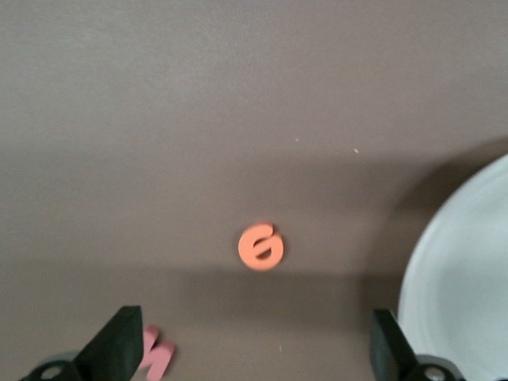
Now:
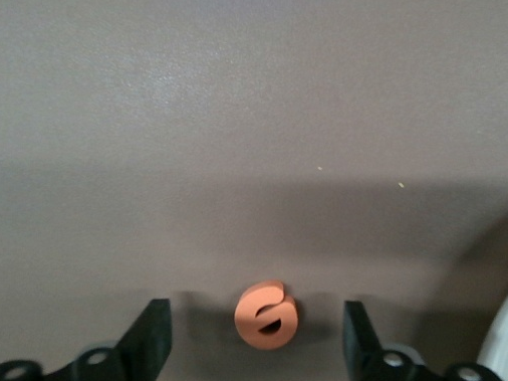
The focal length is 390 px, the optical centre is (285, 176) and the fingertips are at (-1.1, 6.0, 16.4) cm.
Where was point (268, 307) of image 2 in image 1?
[262, 239]
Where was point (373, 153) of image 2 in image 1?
[336, 127]
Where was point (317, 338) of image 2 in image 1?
[298, 262]
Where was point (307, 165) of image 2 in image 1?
[287, 137]
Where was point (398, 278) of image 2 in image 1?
[351, 225]
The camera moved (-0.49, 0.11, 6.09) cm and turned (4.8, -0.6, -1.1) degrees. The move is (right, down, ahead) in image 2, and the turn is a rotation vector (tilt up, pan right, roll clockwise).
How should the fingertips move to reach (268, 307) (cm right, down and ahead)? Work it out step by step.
Match in image 1: (262, 239)
Lens distortion: small
Corrected for the turn = (262, 239) rotated by (-4.8, 0.6, 1.1) degrees = (264, 273)
Parallax in y = 273 - 307 = -34 px
Pixels from centre = 273 - 176 = 97 px
Depth = (focal length * move down - pixels from centre * move ahead) / parallax = (390 * 0.11 - 97 * 6.09) / (-34) = (42.9 - 590.73) / (-34) = -547.83 / (-34) = 16.1 cm
Right of the camera = (x - centre x) * depth / focal length = (268 - 285) * 16.1 / 390 = -0.7 cm
Down from the camera = (y - centre y) * depth / focal length = (307 - 176) * 16.1 / 390 = 5.4 cm
From the fingertips = (right, down, depth) - fingertips = (-0.7, 5.4, 16.1) - (-1.1, 6.0, 16.4) = (0.4, -0.6, -0.3) cm
Between the fingers? yes
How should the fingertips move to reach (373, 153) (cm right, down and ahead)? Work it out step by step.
Match in image 1: (336, 127)
Lens distortion: small
Corrected for the turn = (336, 127) rotated by (-4.8, 0.6, 1.1) degrees = (340, 161)
Parallax in x = 340 - 373 = -33 px
Pixels from centre = 340 - 285 = 55 px
Depth = (focal length * move right - pixels from centre * move ahead) / parallax = (390 * (-0.49) - 55 * 6.09) / (-33) = (-191.1 - 334.95) / (-33) = -526.05 / (-33) = 15.9 cm
Right of the camera = (x - centre x) * depth / focal length = (373 - 285) * 15.9 / 390 = 3.6 cm
Down from the camera = (y - centre y) * depth / focal length = (153 - 176) * 15.9 / 390 = -0.9 cm
From the fingertips = (right, down, depth) - fingertips = (3.6, -0.9, 15.9) - (-1.1, 6.0, 16.4) = (4.7, -6.9, -0.5) cm
Between the fingers? no
